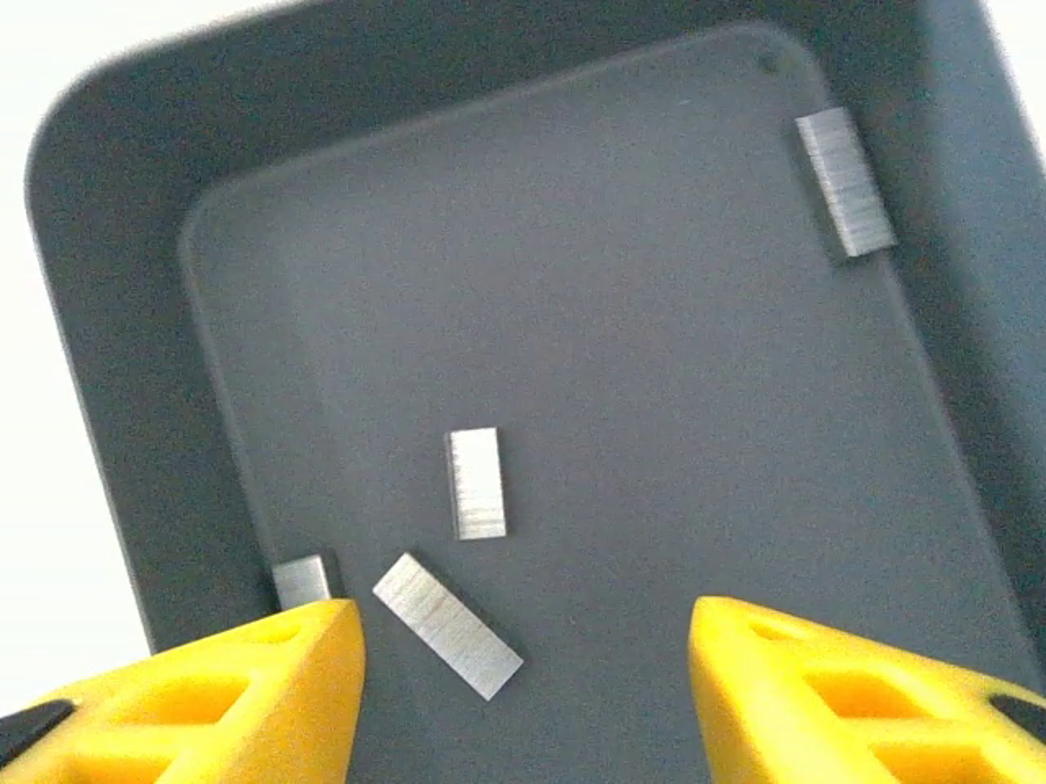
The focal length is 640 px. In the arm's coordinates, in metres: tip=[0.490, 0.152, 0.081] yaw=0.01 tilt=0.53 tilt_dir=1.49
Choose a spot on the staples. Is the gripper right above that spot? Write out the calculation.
Staples: pixel (478, 482)
Spot straight below the gripper: (510, 559)
Error right in the picture ≈ -0.008 m
Error up in the picture ≈ 0.018 m
Picture right, in the arm's axes = (cos(yaw), sin(yaw)) = (cos(0.01), sin(0.01)) = (1.000, 0.010)
Picture up, in the arm's axes = (-sin(yaw), cos(yaw)) = (-0.010, 1.000)
Move = error right · picture right + error up · picture up = -0.008 · (1.000, 0.010) + 0.018 · (-0.010, 1.000) = (-0.008, 0.018) m
New position = tip + move = (0.490, 0.152) + (-0.008, 0.018) = (0.482, 0.170) m
Length of the move = √((-0.008)² + 0.018²) = 0.01970 m
Lined up (within 0.02 m)? 0.01970 < 0.02, so yes
